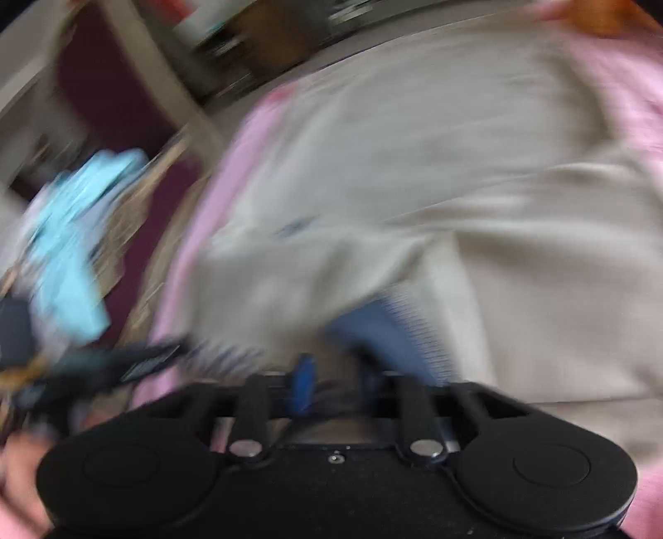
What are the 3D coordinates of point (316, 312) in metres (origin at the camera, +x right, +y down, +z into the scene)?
(-0.013, 0.016, 0.194)

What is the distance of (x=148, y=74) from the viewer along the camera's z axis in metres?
0.370

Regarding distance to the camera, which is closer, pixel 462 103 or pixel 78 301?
pixel 462 103

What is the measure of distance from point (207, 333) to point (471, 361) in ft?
0.692

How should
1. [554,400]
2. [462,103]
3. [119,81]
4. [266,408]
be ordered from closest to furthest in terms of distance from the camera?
[266,408] → [554,400] → [462,103] → [119,81]

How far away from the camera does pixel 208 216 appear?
38.3 centimetres

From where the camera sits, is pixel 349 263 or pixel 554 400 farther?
pixel 349 263

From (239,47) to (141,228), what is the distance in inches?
84.86

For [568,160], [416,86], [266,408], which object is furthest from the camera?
[416,86]

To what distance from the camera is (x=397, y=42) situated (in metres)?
0.361

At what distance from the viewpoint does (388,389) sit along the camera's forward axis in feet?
0.302

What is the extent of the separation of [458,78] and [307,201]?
8.49 inches

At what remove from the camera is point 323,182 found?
0.272 m

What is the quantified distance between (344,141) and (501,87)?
0.564 ft

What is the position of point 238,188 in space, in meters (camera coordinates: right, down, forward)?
(-0.129, -0.127, 0.371)

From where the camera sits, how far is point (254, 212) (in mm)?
301

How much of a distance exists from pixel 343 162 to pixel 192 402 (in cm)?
25.2

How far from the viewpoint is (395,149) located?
9.70 inches

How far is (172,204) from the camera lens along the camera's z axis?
1.390 feet

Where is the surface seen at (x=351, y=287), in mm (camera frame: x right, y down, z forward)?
(8, 1, 183)

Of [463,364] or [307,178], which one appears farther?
[307,178]

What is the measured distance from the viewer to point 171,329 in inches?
12.01

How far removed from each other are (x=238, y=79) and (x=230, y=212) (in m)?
2.368
